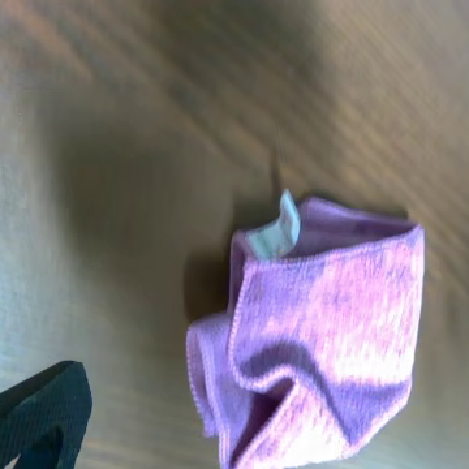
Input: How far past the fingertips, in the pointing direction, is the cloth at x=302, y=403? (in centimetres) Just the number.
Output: 7.3
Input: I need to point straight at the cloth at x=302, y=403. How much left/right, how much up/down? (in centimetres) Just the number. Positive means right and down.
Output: (+1.2, +8.6)
